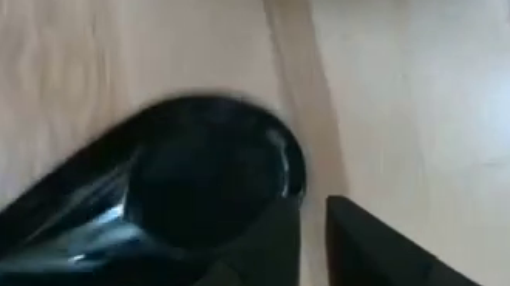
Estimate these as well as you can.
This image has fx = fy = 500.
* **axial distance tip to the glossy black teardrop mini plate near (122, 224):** 0.8 inches.
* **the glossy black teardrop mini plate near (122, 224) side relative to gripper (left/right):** Left.
